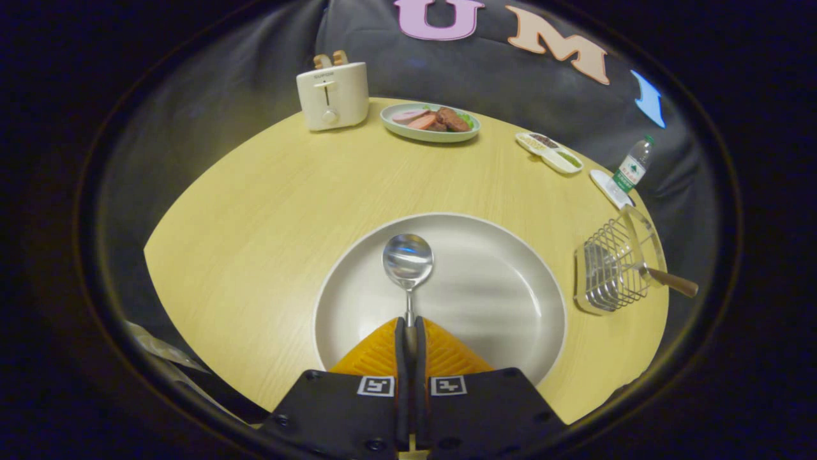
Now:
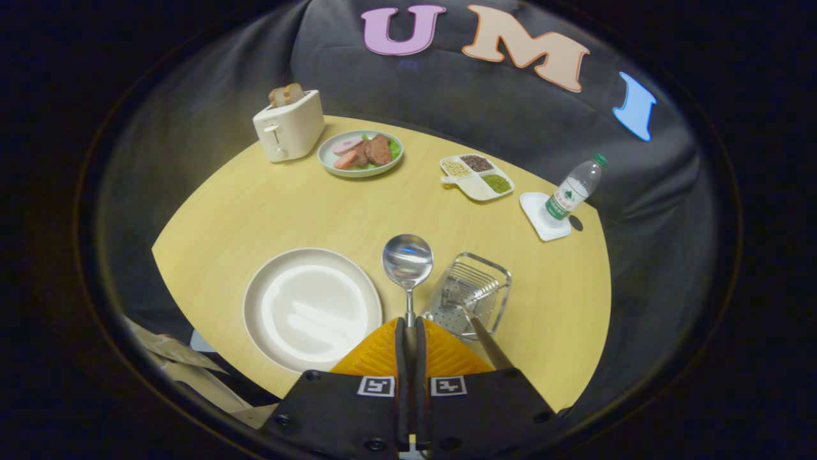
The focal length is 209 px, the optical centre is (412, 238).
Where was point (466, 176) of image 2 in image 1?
[545, 150]
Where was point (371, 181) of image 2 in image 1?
[456, 148]
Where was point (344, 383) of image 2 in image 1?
on the gripper
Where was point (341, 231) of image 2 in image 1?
[450, 197]
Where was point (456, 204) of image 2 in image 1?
[544, 176]
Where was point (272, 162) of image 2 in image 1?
[313, 132]
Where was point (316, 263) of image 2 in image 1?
[438, 236]
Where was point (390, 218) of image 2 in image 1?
[501, 185]
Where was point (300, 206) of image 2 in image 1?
[376, 170]
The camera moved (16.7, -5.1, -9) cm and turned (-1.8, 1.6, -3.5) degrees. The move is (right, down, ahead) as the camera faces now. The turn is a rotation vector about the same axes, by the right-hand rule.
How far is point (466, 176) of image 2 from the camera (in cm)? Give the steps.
In image 1: (545, 150)
Lens distortion: too large to triangulate
Estimated depth ~ 43.9 cm
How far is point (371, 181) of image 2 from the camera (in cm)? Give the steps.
In image 1: (456, 148)
Lens distortion: too large to triangulate
Estimated depth ~ 42.2 cm
